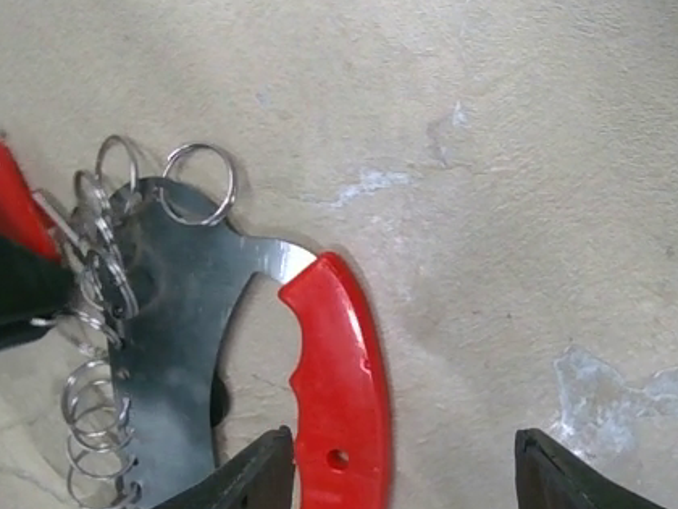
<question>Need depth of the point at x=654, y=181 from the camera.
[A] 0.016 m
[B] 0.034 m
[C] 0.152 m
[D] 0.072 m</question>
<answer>C</answer>
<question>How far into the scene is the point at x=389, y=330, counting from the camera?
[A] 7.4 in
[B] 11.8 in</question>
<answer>A</answer>
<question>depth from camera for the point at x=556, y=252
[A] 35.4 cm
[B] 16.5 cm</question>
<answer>B</answer>
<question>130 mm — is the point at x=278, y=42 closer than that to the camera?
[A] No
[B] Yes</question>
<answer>A</answer>
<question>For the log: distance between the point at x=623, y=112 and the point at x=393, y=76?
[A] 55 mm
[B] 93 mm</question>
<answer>A</answer>
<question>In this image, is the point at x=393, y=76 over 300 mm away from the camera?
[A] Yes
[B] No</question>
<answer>B</answer>
